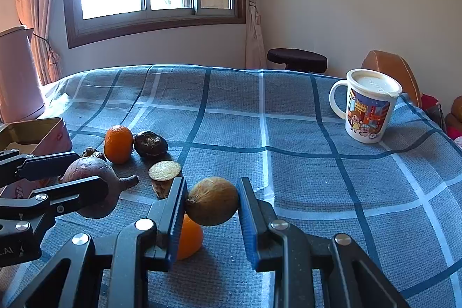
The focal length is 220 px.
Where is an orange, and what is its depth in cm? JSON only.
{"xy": [118, 143], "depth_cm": 24.0}
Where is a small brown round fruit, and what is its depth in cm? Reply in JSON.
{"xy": [213, 200], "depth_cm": 10.0}
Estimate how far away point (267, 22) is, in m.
2.262
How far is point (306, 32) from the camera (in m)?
2.036
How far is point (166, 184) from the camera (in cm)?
19.5
